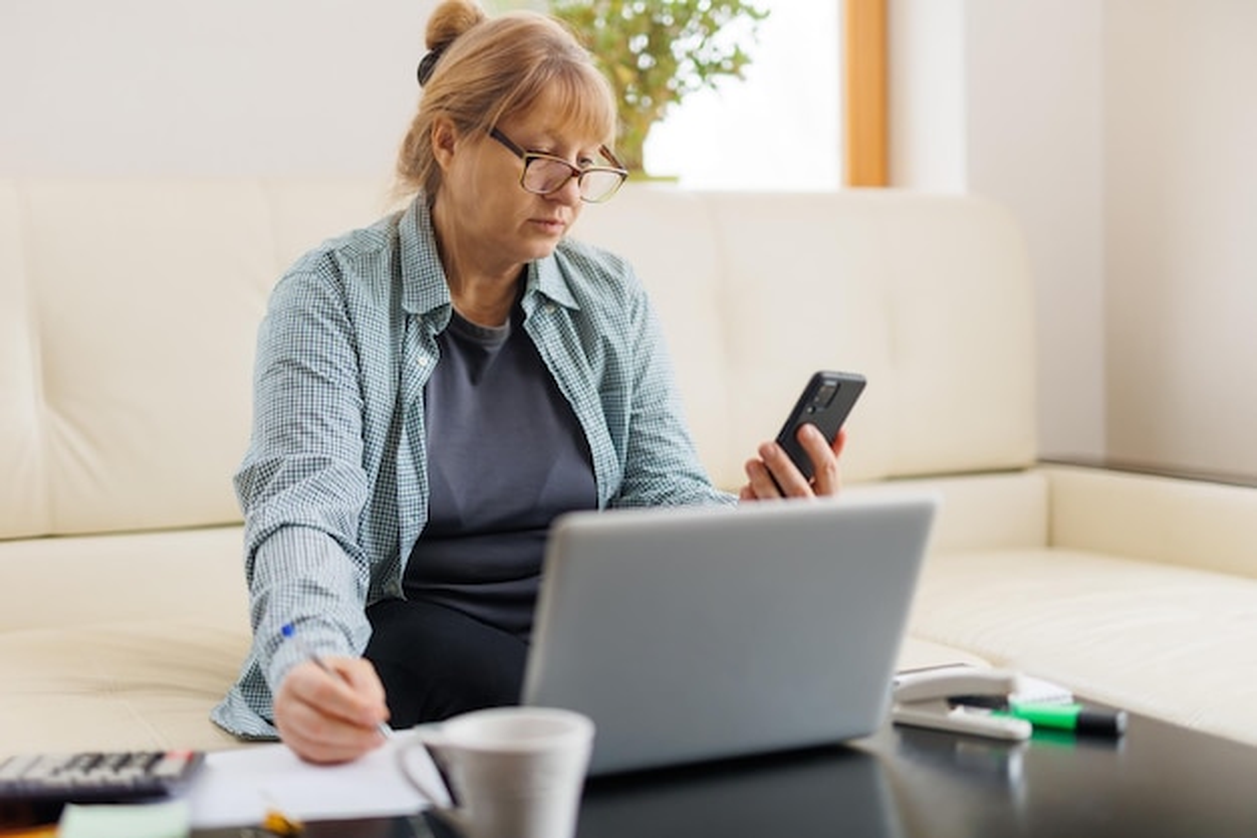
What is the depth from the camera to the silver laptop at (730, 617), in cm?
105.1
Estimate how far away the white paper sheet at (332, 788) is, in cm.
109.5
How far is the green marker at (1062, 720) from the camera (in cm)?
127.2
